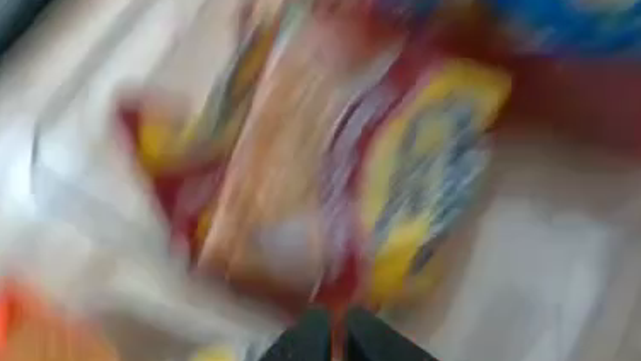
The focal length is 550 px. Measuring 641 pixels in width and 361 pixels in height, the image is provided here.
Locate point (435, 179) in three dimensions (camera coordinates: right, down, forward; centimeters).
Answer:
(4.7, 0.0, 23.2)

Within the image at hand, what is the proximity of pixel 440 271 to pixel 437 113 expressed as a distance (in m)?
0.073

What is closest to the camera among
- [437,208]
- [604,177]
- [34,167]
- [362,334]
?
[362,334]

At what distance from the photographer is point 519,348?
0.840 ft

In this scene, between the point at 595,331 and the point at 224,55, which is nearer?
the point at 595,331

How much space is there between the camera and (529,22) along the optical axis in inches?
10.30

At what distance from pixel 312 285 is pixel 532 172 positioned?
145mm

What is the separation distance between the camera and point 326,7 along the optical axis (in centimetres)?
24.3

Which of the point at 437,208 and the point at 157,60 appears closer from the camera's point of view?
the point at 437,208

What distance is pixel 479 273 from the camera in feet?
0.907

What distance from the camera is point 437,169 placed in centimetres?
23.4

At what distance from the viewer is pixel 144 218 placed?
1.063ft

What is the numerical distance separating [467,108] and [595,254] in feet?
0.328

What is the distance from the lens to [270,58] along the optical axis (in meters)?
0.235

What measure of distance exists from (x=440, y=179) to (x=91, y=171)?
0.228 meters

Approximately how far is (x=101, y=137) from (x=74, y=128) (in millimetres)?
24

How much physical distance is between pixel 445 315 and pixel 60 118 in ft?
0.933

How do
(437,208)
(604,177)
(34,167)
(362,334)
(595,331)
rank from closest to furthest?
(362,334) < (437,208) < (595,331) < (604,177) < (34,167)

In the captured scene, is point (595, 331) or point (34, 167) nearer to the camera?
point (595, 331)

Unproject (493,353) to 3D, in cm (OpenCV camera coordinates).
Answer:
(8.1, 8.1, 25.7)

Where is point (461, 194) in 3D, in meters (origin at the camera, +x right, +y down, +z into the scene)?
(0.058, 0.006, 0.233)

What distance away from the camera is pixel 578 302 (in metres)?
0.263

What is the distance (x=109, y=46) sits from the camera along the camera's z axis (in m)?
0.400
